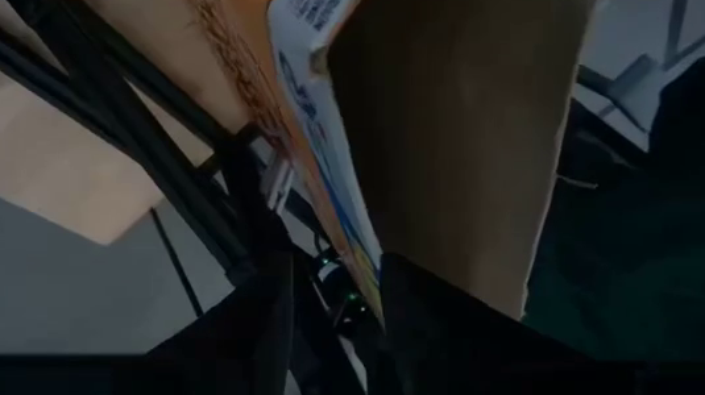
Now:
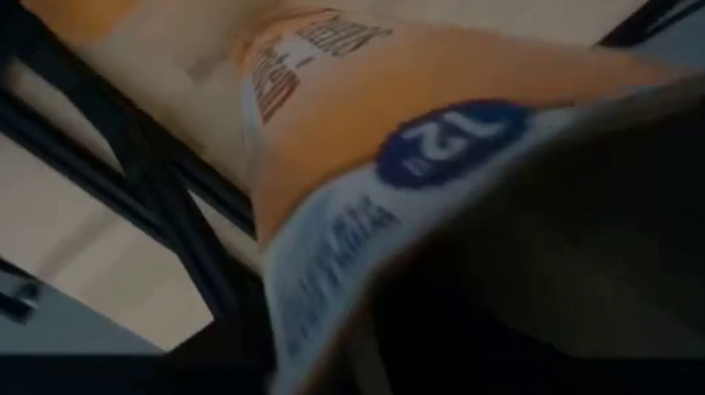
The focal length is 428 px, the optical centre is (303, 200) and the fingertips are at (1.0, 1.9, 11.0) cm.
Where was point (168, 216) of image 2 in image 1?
[91, 80]
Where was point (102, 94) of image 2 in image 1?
out of view
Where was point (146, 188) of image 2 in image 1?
[44, 39]
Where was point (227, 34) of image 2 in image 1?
out of view
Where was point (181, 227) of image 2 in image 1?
[109, 94]
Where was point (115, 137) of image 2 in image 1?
out of view
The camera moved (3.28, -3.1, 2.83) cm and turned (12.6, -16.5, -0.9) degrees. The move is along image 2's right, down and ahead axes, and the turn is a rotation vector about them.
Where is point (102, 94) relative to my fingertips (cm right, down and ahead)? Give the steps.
In image 1: out of view, so can't triangulate
Depth by eye ≈ 30.4 cm
Right of the camera = (x − centre x) × depth / focal length = (102 − 303) × 30.4 / 428 = -14.3 cm
Down from the camera = (y − centre y) × depth / focal length = (94 − 200) × 30.4 / 428 = -7.5 cm
Offset = (right, down, depth) − fingertips = (-14.3, -7.5, 30.4) − (1.0, 1.9, 11.0) = (-15.3, -9.4, 19.4) cm
Between the fingers? no
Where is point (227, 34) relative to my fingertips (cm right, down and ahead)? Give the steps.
In image 1: out of view, so can't triangulate
Depth by eye ≈ 31.5 cm
Right of the camera = (x − centre x) × depth / focal length = (227 − 303) × 31.5 / 428 = -5.6 cm
Down from the camera = (y − centre y) × depth / focal length = (34 − 200) × 31.5 / 428 = -12.2 cm
Offset = (right, down, depth) − fingertips = (-5.6, -12.2, 31.5) − (1.0, 1.9, 11.0) = (-6.6, -14.1, 20.5) cm
Between the fingers? no
